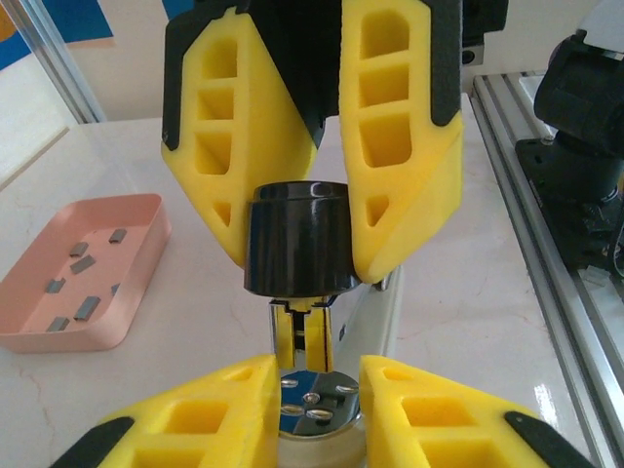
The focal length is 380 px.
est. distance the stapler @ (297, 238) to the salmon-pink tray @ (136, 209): 417 millimeters.
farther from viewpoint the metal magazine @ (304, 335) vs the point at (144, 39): The point at (144, 39).
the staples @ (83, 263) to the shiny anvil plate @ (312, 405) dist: 421 millimeters.
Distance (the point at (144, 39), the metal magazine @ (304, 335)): 730 millimeters.
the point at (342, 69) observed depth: 86 millimeters.
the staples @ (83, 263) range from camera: 426 millimeters.
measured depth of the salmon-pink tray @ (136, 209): 445 millimeters.
